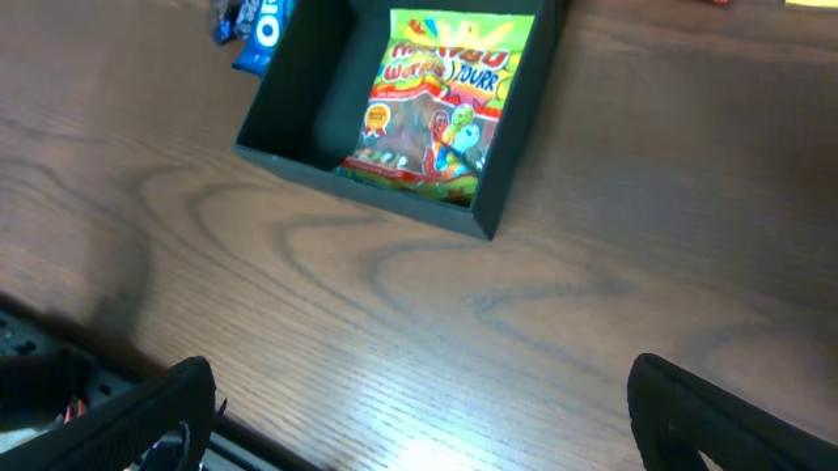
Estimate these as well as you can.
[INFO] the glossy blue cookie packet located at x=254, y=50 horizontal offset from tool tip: 15.4 cm to the left
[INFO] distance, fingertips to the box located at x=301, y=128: 33.6 cm
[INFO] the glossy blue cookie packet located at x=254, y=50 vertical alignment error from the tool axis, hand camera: 6.3 cm up
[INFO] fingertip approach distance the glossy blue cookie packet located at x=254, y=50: 36.2 cm
